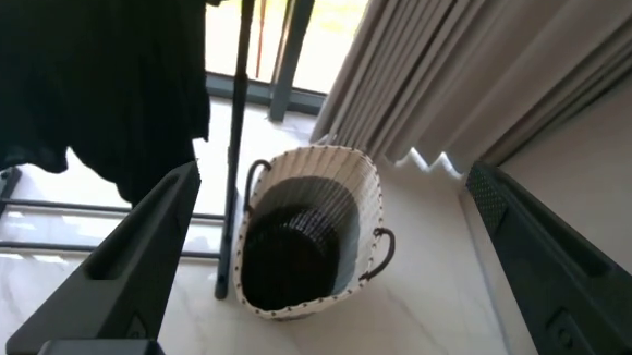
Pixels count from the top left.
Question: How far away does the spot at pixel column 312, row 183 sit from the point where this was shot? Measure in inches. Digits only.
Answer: 49.6

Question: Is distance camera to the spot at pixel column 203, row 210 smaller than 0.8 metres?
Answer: No.

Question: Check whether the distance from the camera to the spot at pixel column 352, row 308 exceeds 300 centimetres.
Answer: No.

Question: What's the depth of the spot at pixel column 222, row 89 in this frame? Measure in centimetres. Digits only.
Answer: 158.2

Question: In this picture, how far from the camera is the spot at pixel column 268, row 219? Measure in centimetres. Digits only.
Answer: 131.0

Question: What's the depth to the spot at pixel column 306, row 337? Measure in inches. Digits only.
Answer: 51.5

